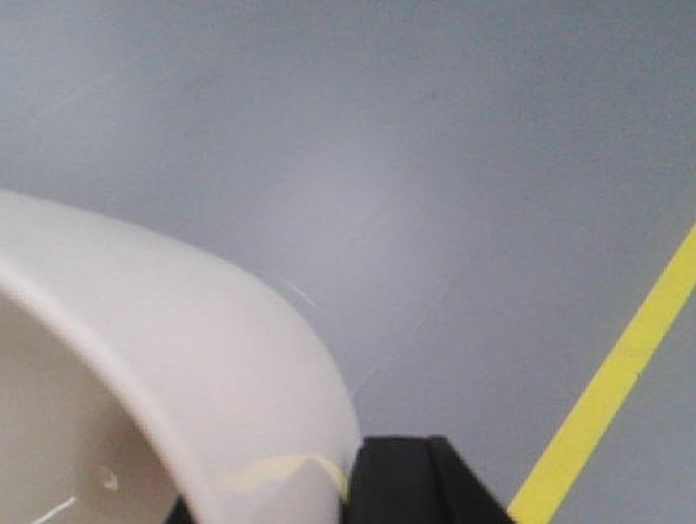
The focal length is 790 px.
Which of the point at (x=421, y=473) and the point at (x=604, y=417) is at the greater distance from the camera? the point at (x=604, y=417)
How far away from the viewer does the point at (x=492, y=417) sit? 4.1 ft
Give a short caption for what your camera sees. White curved object and yellow stripe on grey
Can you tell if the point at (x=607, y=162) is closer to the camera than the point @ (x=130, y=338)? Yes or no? no
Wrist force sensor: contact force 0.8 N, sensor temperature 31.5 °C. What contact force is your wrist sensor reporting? My wrist sensor is reporting a contact force of 0.8 N.
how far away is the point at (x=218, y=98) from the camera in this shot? 5.3 ft
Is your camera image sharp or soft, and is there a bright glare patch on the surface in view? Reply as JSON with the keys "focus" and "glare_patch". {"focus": "soft", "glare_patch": true}
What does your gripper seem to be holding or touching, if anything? It seems to be gripping the side of a white, rounded, hollow object, with dark parts visible on both sides of its rim.
